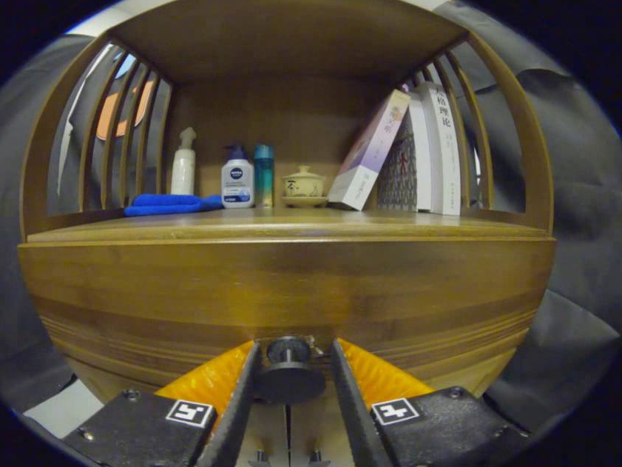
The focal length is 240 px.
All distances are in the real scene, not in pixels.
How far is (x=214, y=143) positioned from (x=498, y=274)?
521 millimetres

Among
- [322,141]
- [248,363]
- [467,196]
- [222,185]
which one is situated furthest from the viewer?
[322,141]

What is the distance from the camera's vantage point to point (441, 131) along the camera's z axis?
29.3 cm

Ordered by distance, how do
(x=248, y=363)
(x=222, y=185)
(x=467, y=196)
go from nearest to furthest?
1. (x=248, y=363)
2. (x=467, y=196)
3. (x=222, y=185)

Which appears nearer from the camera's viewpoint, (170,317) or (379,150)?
(170,317)

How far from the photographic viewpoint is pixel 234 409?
0.203 feet

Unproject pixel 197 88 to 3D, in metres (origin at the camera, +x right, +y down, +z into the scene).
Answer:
(-0.253, -0.401, 0.406)

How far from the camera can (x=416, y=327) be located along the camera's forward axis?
0.461 ft

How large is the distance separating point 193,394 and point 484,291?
0.667ft

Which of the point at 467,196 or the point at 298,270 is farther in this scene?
the point at 467,196

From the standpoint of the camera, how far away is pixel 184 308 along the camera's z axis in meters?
0.12

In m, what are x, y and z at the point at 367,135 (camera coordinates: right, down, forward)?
(0.091, -0.181, 0.343)

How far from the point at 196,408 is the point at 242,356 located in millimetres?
59

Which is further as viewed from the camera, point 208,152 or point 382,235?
point 208,152

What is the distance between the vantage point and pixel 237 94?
1.392ft

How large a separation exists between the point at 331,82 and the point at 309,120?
141mm

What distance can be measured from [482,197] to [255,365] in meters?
0.34

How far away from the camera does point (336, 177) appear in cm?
47.4

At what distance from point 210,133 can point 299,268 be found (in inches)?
17.89

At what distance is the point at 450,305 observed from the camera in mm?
142

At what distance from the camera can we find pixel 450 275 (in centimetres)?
13.7

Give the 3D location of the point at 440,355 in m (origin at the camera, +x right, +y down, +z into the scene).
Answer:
(0.109, 0.111, 0.148)

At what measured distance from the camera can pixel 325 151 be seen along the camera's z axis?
1.532 ft
